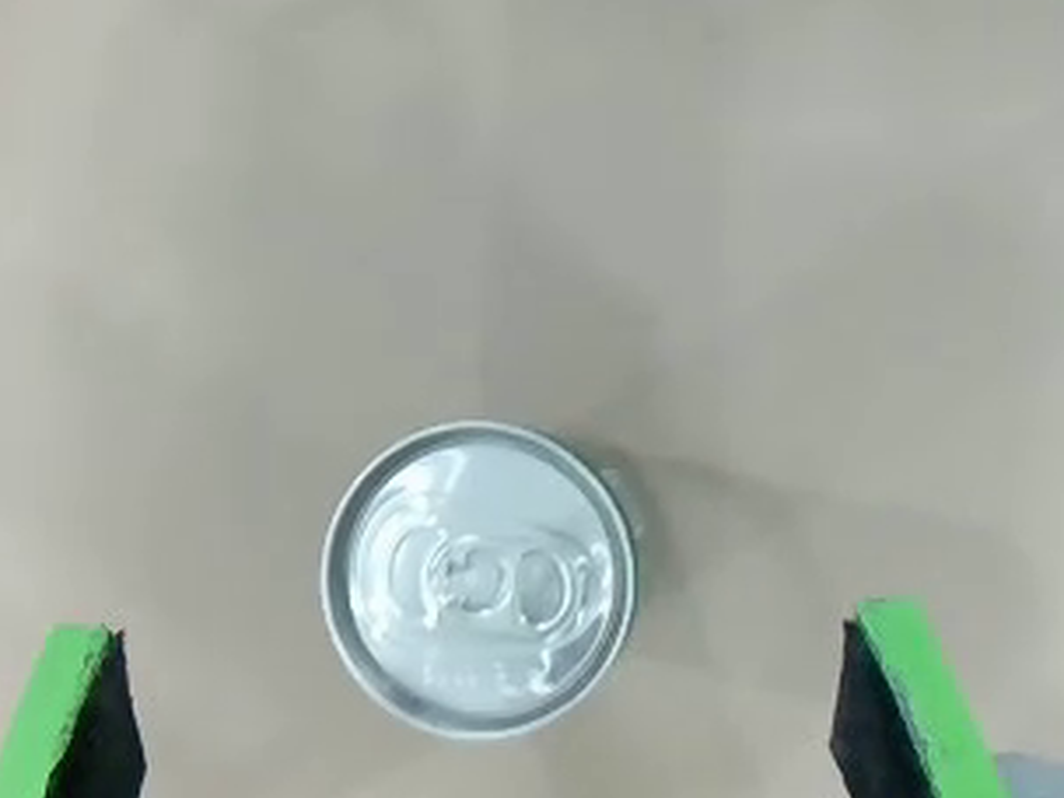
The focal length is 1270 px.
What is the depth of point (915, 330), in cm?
32.2
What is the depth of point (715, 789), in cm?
31.4
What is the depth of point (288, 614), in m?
0.34
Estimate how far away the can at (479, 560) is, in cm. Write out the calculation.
True size ≈ 5.3 cm
Edges: (479, 421), (479, 736)
Size in the image = 736 - 421 = 315 px
Depth = focal length * true size / size in the image = 1270 * 5.3 / 315 = 21.4 cm
